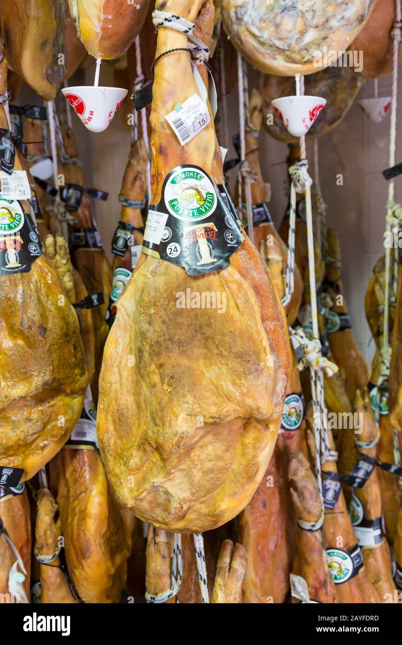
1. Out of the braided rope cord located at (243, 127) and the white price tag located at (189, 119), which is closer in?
The white price tag
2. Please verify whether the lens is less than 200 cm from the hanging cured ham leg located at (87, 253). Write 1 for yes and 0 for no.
1
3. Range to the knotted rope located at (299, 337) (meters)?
1.380 m
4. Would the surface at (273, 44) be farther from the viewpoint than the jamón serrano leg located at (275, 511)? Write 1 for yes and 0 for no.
0
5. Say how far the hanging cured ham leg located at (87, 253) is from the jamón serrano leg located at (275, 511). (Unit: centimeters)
56.3 cm
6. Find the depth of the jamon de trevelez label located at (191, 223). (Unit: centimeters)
113.1 cm
